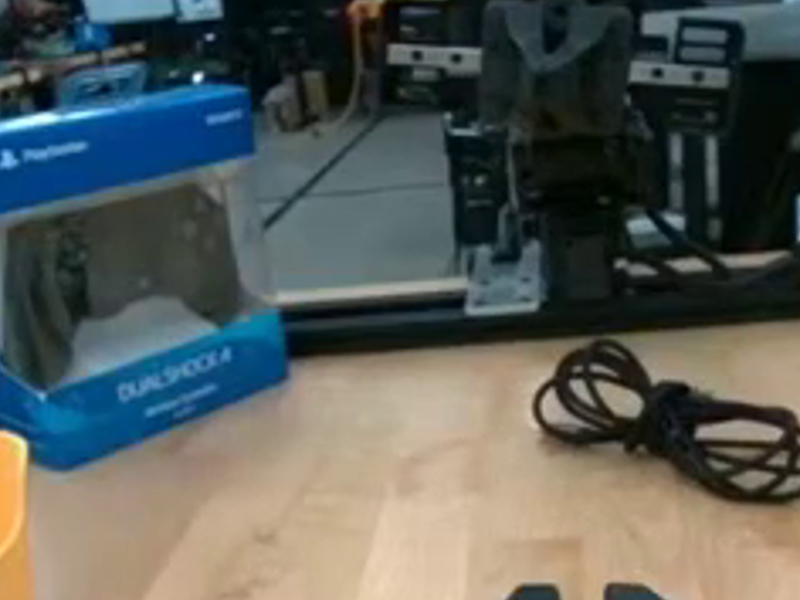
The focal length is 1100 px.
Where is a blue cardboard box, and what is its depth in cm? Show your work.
Position in the image: (103, 228)
Endpoints: (83, 109), (143, 436)
Apparent size = sqrt((143 - 83)^2 + (436 - 109)^2) = 332 px
True size: about 18.3 cm
Depth = focal length * true size / apparent size = 1100 * 18.3 / 332 = 60.6 cm
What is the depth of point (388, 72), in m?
0.562
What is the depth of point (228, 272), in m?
0.685
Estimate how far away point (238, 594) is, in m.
0.470
